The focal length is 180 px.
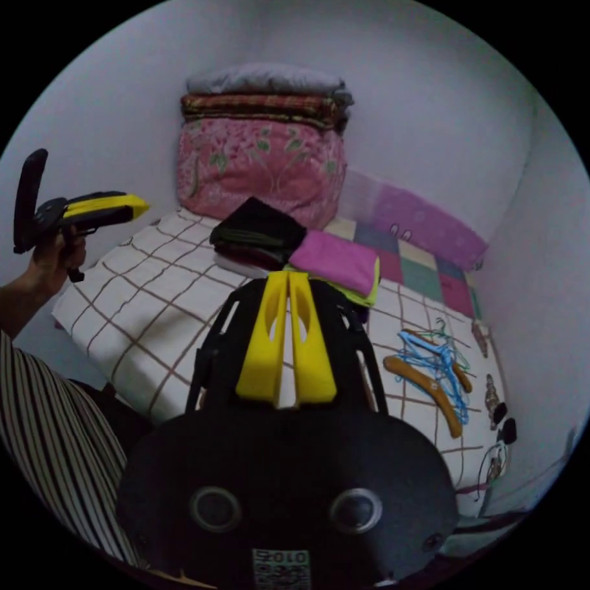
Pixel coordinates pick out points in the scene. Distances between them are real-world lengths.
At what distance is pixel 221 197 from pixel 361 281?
1.10 metres

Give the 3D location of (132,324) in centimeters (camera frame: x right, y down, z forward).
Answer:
(-68.8, 11.9, 57.9)

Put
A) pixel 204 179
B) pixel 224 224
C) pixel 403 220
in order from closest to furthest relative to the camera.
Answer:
pixel 224 224, pixel 204 179, pixel 403 220

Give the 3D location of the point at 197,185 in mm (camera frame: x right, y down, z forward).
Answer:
(-736, -837, 1123)

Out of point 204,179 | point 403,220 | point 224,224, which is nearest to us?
point 224,224

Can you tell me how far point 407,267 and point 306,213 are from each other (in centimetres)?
88.5

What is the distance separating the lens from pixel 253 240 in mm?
794

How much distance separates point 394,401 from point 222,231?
1.06 metres

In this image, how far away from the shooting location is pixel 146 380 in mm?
461

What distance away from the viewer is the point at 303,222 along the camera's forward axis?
113.5 cm

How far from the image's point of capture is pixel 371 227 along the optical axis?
64.23 inches

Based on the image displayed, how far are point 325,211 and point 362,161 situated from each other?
0.70 meters

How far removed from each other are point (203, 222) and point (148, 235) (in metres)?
0.45

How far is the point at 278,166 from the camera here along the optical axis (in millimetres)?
952

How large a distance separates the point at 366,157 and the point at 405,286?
3.868 ft

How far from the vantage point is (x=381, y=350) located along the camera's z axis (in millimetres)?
731

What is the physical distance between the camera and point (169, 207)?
1211mm

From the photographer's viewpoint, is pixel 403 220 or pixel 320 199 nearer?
pixel 320 199

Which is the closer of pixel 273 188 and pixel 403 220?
pixel 273 188

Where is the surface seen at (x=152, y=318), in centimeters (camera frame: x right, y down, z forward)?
(-60.4, 9.8, 62.7)

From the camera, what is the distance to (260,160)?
0.95 meters

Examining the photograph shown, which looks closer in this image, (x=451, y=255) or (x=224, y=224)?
(x=224, y=224)

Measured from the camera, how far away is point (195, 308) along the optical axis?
0.72 metres
